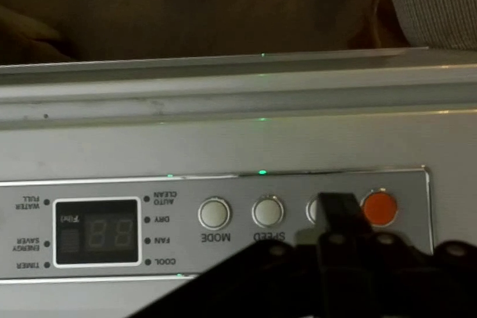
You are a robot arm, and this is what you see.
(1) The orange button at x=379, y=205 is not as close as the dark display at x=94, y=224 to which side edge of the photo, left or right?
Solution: Left.
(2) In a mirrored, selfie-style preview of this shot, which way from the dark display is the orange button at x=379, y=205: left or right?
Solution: Left.
